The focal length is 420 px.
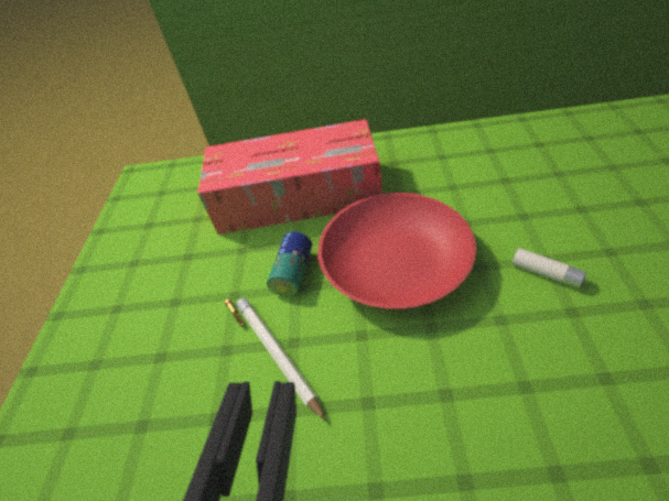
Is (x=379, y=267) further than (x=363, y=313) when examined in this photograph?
Yes

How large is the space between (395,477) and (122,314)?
25.2 cm

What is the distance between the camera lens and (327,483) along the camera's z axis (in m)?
0.25

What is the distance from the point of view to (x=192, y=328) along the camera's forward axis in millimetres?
335

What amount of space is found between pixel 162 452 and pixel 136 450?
0.02 meters

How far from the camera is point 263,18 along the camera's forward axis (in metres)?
0.68

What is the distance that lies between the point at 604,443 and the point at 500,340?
0.08m

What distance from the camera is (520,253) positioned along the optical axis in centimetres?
32.2

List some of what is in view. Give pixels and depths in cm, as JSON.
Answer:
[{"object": "box", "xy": [289, 176], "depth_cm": 36.4}, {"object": "pencil", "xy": [280, 357], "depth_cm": 29.7}, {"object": "bolt", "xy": [234, 312], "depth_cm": 33.4}, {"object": "battery", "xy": [290, 264], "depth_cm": 33.3}, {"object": "bowl", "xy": [397, 250], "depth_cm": 35.5}]

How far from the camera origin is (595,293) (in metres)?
0.30

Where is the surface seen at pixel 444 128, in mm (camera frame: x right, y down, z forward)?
(127, -141, 475)

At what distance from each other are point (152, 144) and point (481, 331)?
1.91 metres

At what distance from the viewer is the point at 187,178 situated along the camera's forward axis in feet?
1.56

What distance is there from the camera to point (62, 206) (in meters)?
1.66

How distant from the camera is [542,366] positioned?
27.4cm

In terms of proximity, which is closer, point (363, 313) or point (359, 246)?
point (363, 313)

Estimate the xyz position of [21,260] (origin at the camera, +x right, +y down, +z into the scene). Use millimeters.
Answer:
(-1075, 34, 1474)
